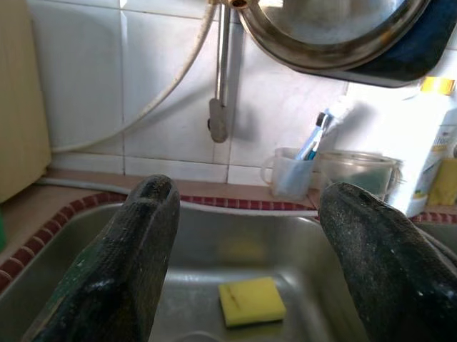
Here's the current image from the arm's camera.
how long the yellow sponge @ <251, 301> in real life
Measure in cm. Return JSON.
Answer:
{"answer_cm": 10.0}
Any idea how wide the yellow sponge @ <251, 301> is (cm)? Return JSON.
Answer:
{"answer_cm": 7.0}
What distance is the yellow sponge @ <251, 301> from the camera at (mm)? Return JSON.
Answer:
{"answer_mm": 454}
